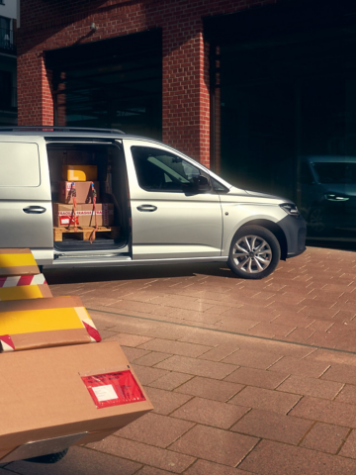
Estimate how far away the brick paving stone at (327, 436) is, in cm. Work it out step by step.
Edges: (300, 444), (349, 429)
Physical size ≈ 27.4 cm
Size in pixels = √((349 − 300)² + (444 − 429)²) = 51 px
Focal length ≈ 630 px
Distance from the camera = focal length × physical size / size in pixels = 630 × 27.4 / 51 = 338.5 cm
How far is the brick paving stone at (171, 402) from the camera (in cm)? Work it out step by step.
Edges: (144, 388), (191, 398)
Physical size ≈ 29.9 cm
Size in pixels = √((191 − 144)² + (398 − 388)²) = 48 px
Distance from the camera = focal length × physical size / size in pixels = 630 × 29.9 / 48 = 392.4 cm
